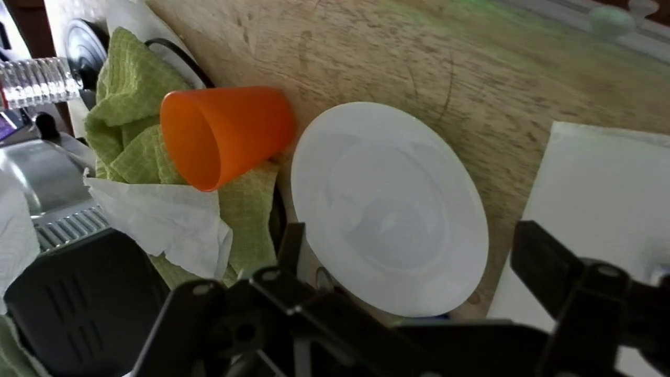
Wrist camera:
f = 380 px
How wide do my fingers need to spread to hold the orange cup @ (230, 133)?
Best guess: 0.068 m.
which is nearer, the green cloth @ (128, 89) or the orange cup @ (230, 133)
That would be the orange cup.
How far is the white plate @ (387, 209) from where the picture was taken?
Somewhere near 0.287 m.
I need the length of the orange cup @ (230, 133).
Approximately 0.105 m.
